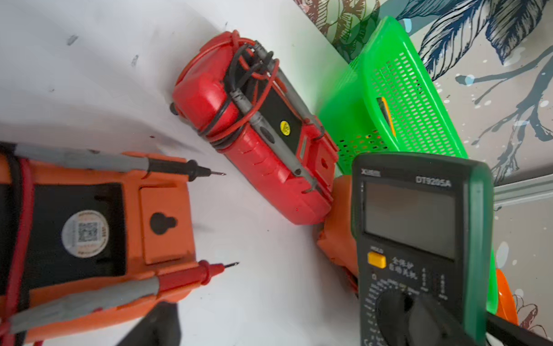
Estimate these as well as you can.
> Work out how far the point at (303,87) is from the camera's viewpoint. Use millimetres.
390 mm
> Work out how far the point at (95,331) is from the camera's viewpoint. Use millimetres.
182 mm
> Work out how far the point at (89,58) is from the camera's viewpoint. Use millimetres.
210 mm
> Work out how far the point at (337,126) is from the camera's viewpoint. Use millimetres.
356 mm
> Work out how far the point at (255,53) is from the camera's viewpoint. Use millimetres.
235 mm
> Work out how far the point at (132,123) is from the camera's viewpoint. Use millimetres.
221 mm
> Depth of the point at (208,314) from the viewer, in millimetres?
230 mm
